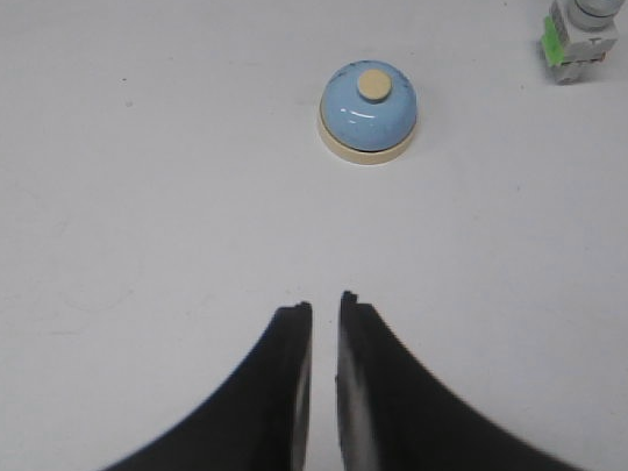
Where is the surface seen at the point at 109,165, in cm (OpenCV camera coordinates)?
(-12.7, -4.3, 35.6)

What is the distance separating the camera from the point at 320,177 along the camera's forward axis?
357 mm

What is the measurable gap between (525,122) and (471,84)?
44mm

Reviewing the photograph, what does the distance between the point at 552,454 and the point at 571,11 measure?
252 mm

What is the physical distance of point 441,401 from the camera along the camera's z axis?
79 mm

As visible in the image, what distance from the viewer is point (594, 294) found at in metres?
0.331

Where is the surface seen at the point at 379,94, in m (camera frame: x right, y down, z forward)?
(0.038, -0.082, 0.330)

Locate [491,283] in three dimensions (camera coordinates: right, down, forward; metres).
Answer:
(0.103, 0.028, 0.333)

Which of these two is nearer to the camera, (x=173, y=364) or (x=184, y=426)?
(x=184, y=426)

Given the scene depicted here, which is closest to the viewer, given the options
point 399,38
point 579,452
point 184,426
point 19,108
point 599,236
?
point 184,426

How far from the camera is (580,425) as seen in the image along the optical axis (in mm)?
306

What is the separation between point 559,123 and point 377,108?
12.9 centimetres

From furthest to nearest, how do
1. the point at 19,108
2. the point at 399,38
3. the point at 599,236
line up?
the point at 399,38
the point at 19,108
the point at 599,236

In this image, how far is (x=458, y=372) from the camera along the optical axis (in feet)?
1.034

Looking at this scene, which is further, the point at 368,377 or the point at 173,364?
the point at 173,364

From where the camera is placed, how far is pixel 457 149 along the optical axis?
14.39 inches

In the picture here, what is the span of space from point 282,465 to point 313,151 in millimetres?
296

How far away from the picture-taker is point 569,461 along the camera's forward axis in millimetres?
297

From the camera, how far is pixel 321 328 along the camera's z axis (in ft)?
1.059

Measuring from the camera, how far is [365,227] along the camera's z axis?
345 mm

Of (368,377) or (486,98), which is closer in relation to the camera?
(368,377)

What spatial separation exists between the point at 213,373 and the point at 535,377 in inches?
6.89

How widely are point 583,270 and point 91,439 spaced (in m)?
0.287
